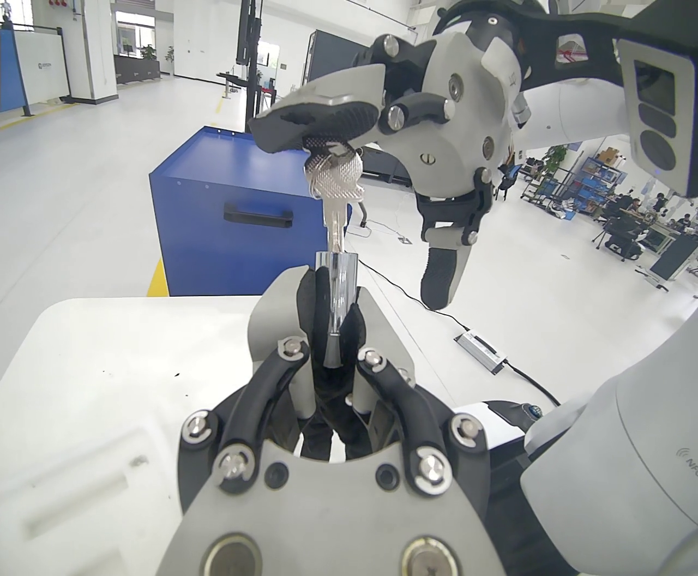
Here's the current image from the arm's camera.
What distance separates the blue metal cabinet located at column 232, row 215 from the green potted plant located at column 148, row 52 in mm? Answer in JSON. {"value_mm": 8240}
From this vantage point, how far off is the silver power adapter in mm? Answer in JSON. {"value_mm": 1446}
